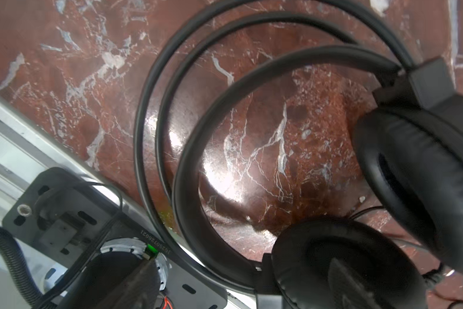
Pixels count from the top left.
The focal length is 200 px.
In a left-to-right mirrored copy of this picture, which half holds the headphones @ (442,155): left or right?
left
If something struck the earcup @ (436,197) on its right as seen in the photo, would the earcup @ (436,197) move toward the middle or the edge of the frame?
the middle
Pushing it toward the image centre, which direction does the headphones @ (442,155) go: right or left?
left
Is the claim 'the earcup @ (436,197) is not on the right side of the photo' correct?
no
